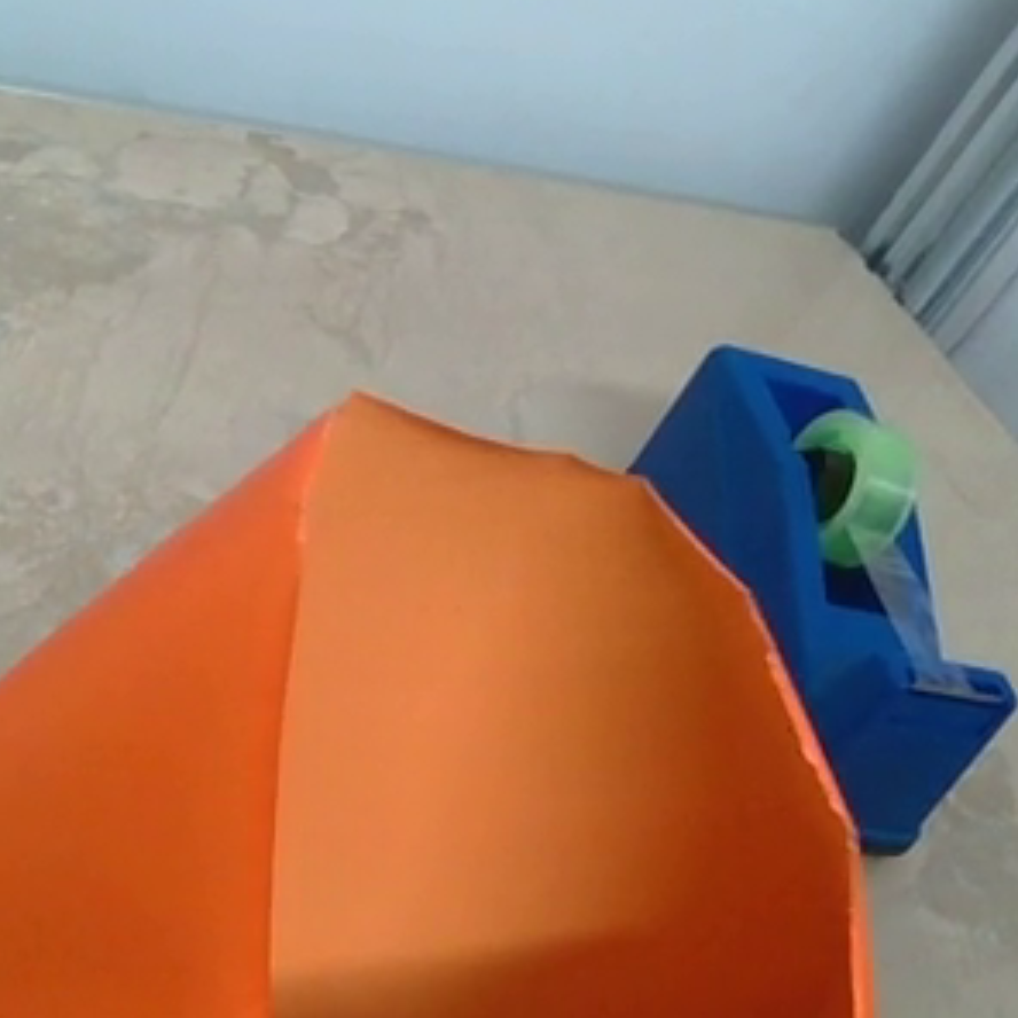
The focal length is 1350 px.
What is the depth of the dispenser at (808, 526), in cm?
42.0
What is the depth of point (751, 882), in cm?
9.9
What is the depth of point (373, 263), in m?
0.525
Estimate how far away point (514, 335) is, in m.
0.527
